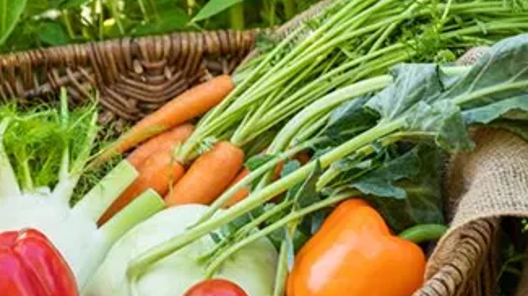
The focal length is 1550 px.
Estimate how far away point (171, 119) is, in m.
3.32
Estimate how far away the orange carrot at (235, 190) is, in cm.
299.2
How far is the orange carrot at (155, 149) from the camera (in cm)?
327.5
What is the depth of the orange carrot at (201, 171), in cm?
310.2
